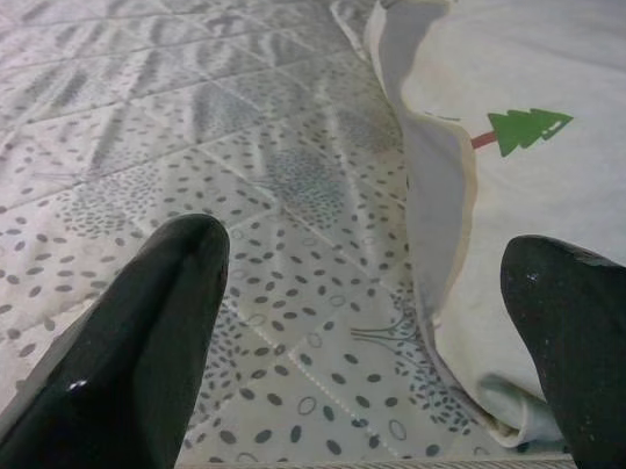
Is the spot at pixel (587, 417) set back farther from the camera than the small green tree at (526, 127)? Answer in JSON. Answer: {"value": false}
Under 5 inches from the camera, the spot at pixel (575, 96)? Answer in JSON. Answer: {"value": false}
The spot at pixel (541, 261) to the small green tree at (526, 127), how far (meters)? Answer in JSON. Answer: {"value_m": 0.235}
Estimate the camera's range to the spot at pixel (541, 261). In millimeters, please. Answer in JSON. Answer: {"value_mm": 88}
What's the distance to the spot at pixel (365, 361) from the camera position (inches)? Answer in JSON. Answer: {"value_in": 11.3}
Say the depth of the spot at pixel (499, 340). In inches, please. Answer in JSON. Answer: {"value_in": 9.7}
